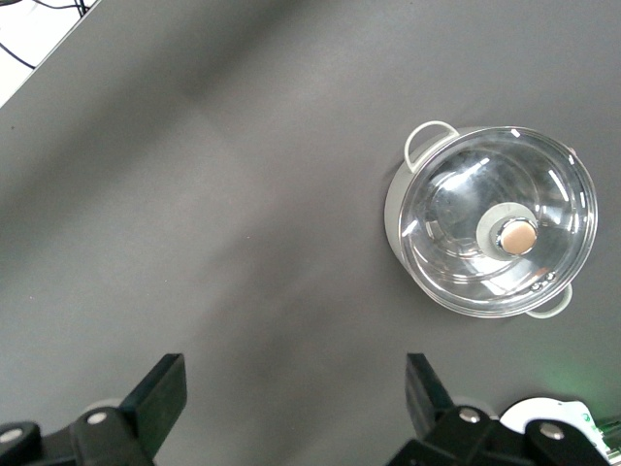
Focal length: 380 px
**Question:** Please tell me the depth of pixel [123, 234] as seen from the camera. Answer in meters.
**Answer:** about 0.620 m

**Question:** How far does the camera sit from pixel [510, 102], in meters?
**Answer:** about 0.550 m

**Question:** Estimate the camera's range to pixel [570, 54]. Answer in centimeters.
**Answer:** about 53.2 cm

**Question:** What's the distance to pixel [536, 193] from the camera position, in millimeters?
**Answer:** about 510 mm

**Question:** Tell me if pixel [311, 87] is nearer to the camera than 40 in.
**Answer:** yes

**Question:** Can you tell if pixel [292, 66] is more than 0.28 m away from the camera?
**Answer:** yes

